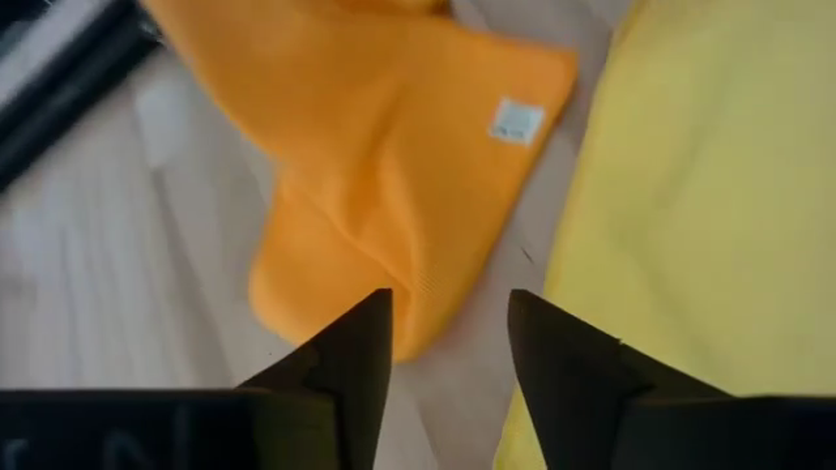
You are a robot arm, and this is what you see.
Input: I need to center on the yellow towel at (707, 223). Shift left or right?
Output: Right
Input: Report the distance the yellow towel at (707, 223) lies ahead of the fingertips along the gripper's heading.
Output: 7.2 cm
